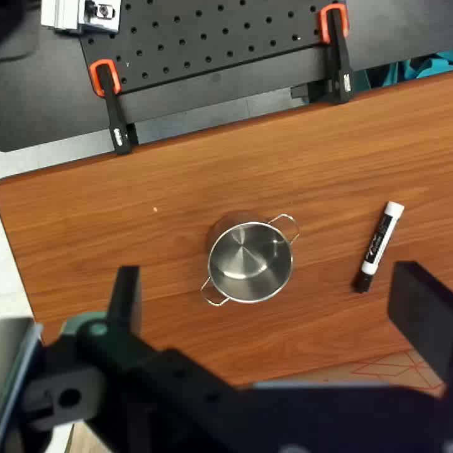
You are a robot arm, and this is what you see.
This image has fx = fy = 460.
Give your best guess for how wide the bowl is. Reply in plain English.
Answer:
Side to side, the width of the bowl is about 10.3 cm.
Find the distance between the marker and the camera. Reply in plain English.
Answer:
The marker is at a depth of 58.2 cm.
